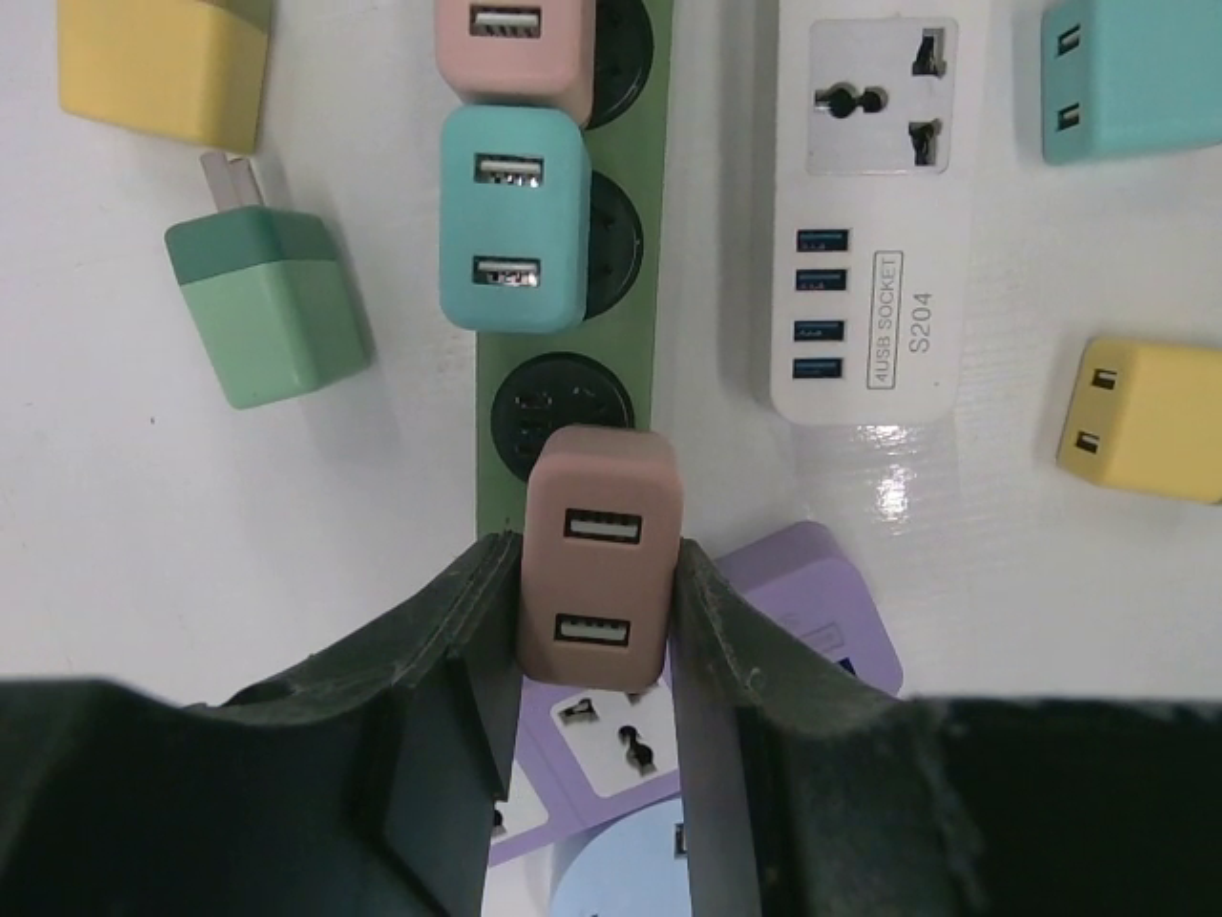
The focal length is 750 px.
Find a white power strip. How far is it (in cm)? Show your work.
Location: (881, 77)
Edges: (774, 209), (970, 215)
Size in pixels = √((970 - 774)² + (215 - 209)²) = 196 px
Real size ≈ 4.7 cm
Depth = focal length · real size / size in pixels = 750 · 4.7 / 196 = 18.0 cm
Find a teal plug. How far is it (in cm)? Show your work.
Location: (516, 163)
Edges: (511, 331), (519, 107)
Size in pixels = √((519 - 511)² + (331 - 107)²) = 224 px
Real size ≈ 3.9 cm
Depth = focal length · real size / size in pixels = 750 · 3.9 / 224 = 13.1 cm
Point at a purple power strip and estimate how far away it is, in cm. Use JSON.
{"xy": [795, 574], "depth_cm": 20.0}
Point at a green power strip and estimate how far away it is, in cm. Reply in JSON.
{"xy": [625, 148], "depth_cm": 17.7}
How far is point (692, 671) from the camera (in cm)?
10.0
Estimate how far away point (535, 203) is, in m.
0.134
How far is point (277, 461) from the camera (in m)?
0.225
